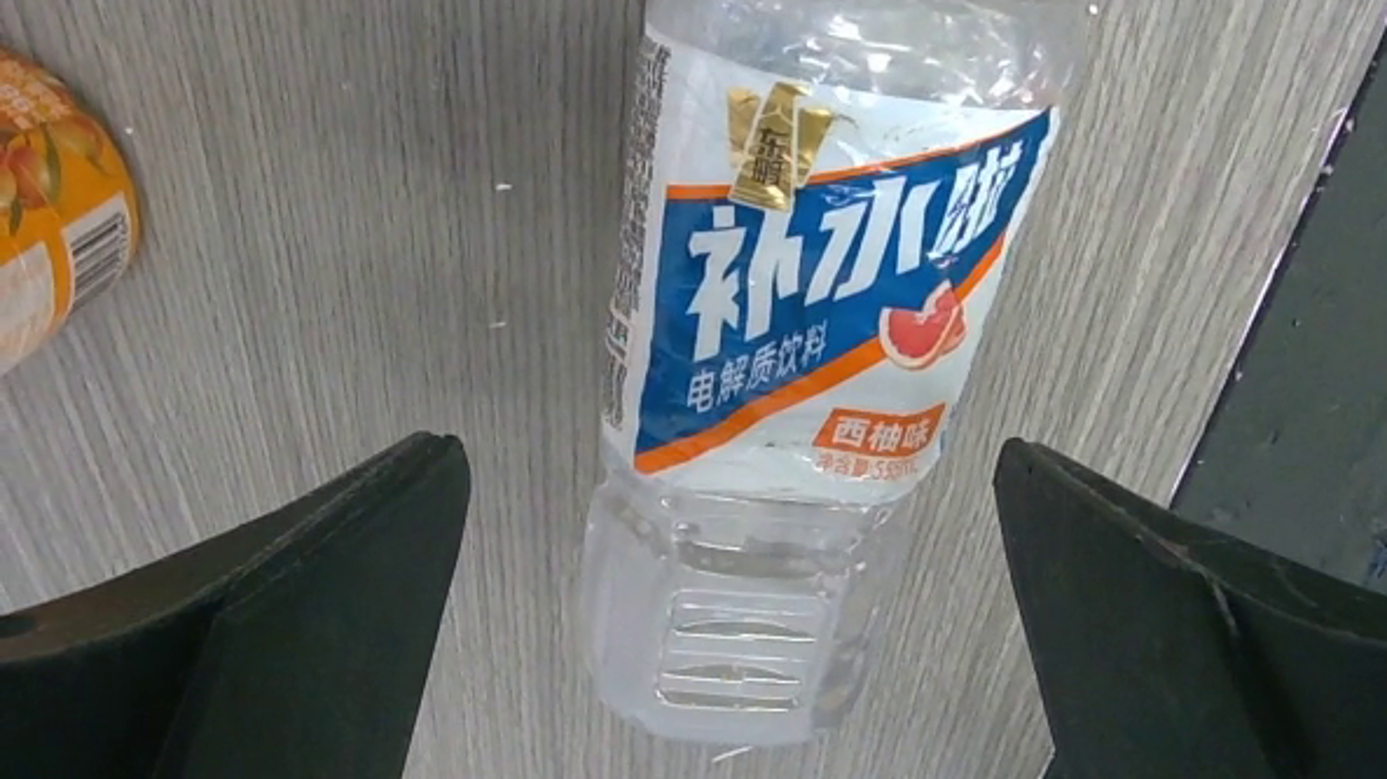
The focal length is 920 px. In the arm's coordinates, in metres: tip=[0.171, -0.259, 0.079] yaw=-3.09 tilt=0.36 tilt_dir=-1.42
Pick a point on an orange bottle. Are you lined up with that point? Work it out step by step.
Orange bottle: at (71, 211)
Where the gripper would land: (729, 452)
Error right in the picture: about -0.128 m
Error up in the picture: about 0.025 m
Picture right, in the arm's axes = (cos(yaw), sin(yaw)) = (cos(-3.09), sin(-3.09)) = (-0.999, -0.052)
Picture up, in the arm's axes = (-sin(yaw), cos(yaw)) = (0.052, -0.999)
Move = error right * picture right + error up * picture up = -0.128 * (-0.999, -0.052) + 0.025 * (0.052, -0.999) = (0.129, -0.018) m
Goal = tip + move = (0.171, -0.259) + (0.129, -0.018) = (0.300, -0.277) m
Length of the move = sqrt(0.129^2 + (-0.018)^2) = 0.130 m
Lined up (within 0.02 m)? 0.130 >= 0.02, so no
